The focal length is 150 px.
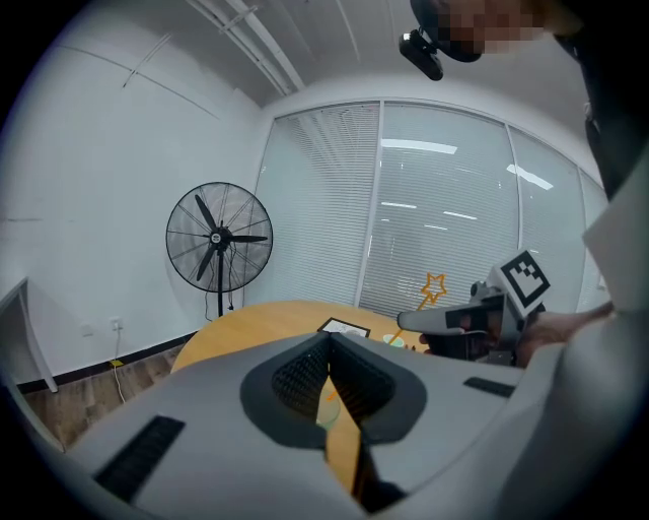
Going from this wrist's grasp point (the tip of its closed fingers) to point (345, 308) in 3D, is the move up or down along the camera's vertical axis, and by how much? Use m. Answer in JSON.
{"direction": "down", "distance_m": 0.246}

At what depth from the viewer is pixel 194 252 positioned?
2.811 ft

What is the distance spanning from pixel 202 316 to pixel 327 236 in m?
1.26

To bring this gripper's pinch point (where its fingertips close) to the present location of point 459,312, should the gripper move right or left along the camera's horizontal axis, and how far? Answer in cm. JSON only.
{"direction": "right", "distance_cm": 14.1}

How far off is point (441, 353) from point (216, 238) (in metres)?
1.16

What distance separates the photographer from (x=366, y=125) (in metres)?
0.96

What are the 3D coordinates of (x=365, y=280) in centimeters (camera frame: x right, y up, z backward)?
(26.0, -14.4, -99.9)

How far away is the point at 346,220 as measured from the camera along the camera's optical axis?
1044mm

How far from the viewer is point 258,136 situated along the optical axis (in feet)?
4.21

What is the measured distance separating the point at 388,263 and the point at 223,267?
1.20m

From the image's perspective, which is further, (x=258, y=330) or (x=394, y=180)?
(x=394, y=180)

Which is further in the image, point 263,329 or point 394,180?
point 394,180

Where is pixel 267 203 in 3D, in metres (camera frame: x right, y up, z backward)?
(-0.526, 0.493, -1.264)

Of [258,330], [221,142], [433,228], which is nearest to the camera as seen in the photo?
[258,330]

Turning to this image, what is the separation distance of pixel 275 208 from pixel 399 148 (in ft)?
3.52

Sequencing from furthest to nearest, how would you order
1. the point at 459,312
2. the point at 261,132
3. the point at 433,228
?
the point at 261,132, the point at 433,228, the point at 459,312

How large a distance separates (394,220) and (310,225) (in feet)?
1.96

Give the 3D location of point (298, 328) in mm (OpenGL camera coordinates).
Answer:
(-116, -289, -601)

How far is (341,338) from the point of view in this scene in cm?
9.7

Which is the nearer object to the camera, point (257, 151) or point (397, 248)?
point (397, 248)

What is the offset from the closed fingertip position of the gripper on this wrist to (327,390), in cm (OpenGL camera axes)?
(-0.7, -27.9, -20.8)

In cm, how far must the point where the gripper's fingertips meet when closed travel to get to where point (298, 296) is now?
111.7

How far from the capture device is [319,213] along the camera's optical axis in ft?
3.63

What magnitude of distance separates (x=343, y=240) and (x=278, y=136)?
1.23 m

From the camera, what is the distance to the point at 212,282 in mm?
987

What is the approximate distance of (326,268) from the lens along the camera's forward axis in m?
1.10

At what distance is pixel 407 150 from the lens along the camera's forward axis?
2.870 feet
